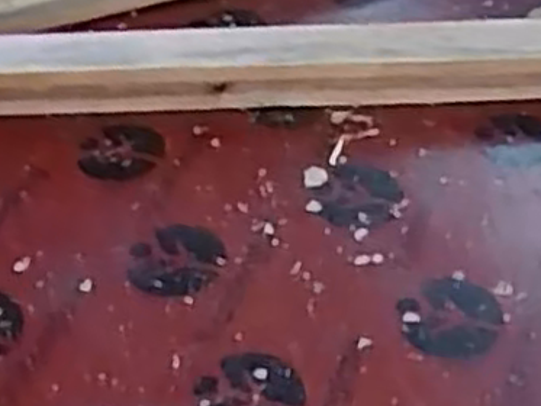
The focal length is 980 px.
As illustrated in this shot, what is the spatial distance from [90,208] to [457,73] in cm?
31.1

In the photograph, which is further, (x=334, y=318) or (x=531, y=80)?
(x=531, y=80)

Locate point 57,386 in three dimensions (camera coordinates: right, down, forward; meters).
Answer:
(-0.134, 0.116, 0.636)

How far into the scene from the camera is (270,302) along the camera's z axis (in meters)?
0.676

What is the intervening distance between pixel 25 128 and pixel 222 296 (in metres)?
0.274

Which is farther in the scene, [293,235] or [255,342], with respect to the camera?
[293,235]

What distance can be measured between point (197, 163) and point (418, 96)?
190 millimetres

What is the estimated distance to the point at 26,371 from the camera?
2.109 feet

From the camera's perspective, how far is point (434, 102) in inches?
31.87

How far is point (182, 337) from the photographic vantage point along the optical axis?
660mm

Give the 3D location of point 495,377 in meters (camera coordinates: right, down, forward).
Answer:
(0.141, 0.110, 0.613)

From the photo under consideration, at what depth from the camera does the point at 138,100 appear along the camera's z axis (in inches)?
32.89

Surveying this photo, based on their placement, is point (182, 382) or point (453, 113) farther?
point (453, 113)

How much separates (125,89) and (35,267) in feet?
0.627

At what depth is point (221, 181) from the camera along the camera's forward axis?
77.7 cm

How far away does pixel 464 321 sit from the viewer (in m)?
0.647

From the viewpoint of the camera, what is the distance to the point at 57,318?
2.227ft

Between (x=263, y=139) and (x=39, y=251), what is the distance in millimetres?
200

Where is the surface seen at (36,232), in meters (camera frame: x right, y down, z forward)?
(-0.171, 0.022, 0.734)

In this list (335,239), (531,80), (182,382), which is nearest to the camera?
(182,382)

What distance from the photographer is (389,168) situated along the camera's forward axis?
76.8cm

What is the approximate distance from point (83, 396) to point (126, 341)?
0.154ft

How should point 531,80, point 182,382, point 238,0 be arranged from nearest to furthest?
point 182,382
point 531,80
point 238,0
